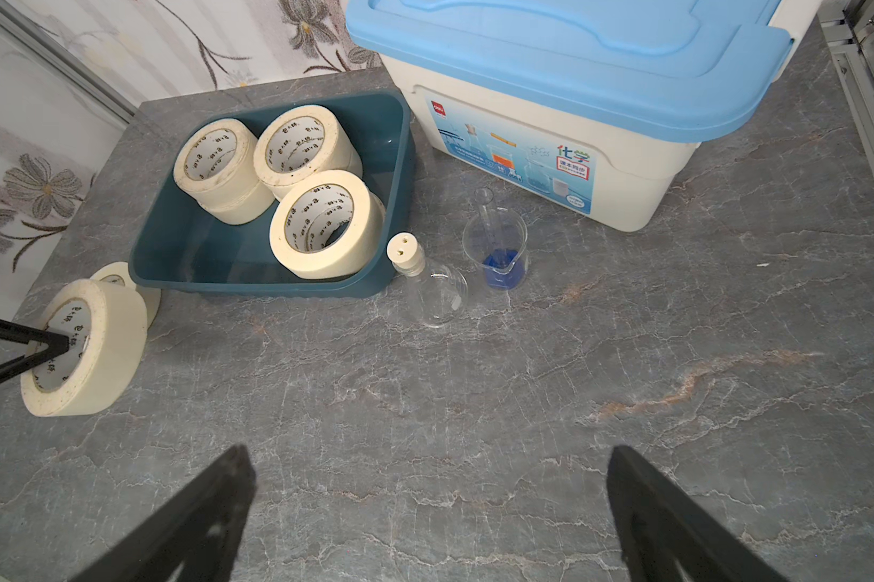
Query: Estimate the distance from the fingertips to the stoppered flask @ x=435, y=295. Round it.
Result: Approximately 12 inches.
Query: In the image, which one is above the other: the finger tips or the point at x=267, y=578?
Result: The finger tips.
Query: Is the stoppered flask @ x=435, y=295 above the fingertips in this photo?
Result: Yes.
